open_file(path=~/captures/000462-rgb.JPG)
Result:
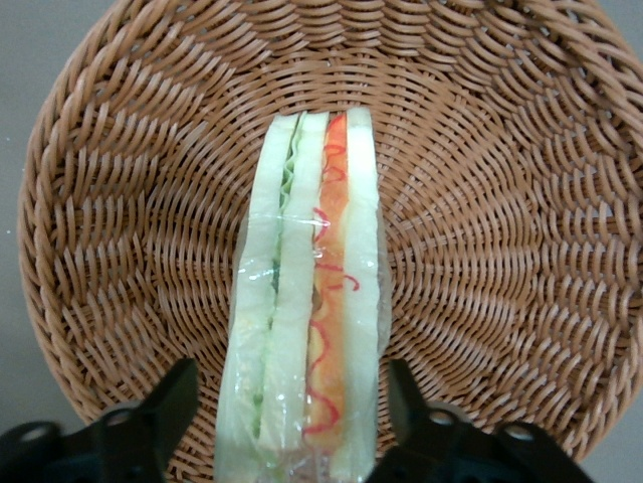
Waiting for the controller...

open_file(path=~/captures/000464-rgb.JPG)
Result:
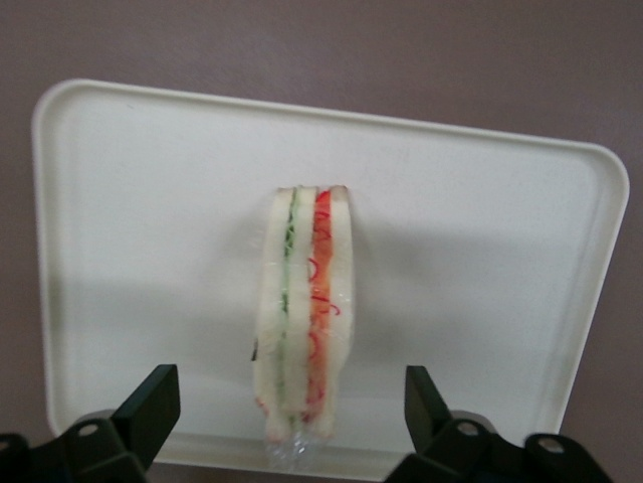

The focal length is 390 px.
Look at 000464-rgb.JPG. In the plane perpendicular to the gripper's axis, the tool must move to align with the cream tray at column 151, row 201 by 10 cm to the left and 7 cm up.
